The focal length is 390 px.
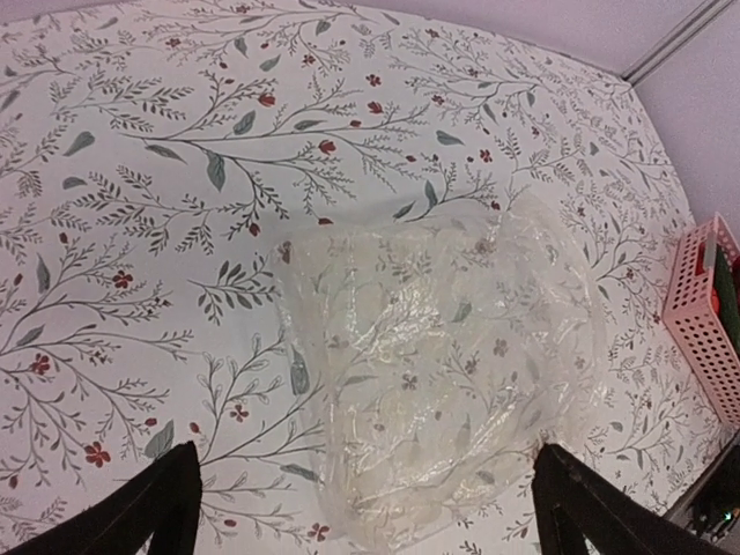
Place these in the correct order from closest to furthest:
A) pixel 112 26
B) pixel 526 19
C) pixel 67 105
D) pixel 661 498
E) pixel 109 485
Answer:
pixel 109 485, pixel 67 105, pixel 112 26, pixel 661 498, pixel 526 19

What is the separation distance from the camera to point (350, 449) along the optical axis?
0.264 meters

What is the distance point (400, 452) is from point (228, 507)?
132mm

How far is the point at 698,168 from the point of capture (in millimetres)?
550

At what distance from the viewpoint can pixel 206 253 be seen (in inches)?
10.81

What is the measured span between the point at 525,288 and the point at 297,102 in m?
0.277

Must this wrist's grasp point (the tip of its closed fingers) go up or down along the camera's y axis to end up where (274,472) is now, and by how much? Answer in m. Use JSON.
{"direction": "down", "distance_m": 0.086}

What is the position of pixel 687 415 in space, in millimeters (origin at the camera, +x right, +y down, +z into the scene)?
(445, 199, 396)

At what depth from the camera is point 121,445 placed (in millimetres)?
215

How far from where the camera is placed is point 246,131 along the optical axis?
31.5 centimetres

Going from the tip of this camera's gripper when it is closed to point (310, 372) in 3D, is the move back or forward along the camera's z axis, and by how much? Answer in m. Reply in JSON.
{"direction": "forward", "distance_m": 0.179}

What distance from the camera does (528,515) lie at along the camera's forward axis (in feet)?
0.944

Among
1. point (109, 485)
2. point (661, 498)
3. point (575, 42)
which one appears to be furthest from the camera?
point (575, 42)

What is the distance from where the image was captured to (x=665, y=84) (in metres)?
0.584

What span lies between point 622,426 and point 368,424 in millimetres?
298

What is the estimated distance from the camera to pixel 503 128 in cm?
41.9

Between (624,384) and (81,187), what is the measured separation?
1.857 feet

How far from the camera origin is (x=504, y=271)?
0.354 metres

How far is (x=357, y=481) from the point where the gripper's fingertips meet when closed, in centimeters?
19.2

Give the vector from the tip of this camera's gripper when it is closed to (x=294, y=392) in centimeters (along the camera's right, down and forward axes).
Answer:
(-5.1, 3.3, 17.2)

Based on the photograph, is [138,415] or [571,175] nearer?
[138,415]

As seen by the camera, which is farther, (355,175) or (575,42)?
(575,42)

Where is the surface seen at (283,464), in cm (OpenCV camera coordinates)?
(-5.7, 13.3, 24.7)

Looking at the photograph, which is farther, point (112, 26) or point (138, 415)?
point (112, 26)

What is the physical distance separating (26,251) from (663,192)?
2.701ft

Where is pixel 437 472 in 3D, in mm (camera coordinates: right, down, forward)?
(56, 156, 277)

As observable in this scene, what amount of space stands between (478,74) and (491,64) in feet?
0.147
